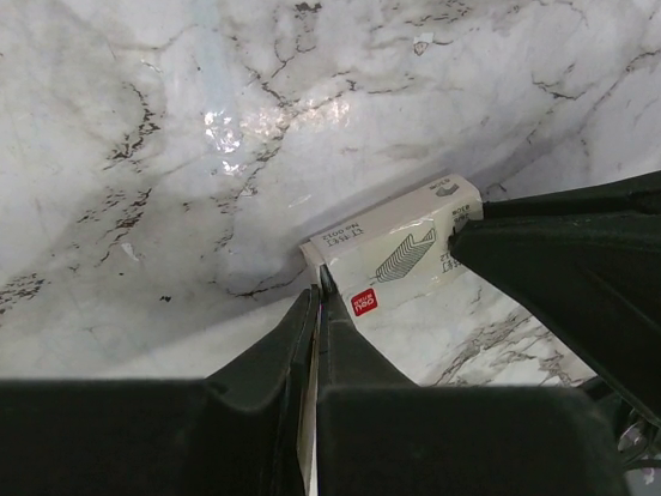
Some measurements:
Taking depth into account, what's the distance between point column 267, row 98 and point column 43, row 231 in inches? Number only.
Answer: 2.6
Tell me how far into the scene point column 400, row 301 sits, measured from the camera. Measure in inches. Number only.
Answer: 6.3
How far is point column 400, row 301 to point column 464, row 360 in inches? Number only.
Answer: 3.2
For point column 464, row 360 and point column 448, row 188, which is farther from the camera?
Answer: point column 464, row 360
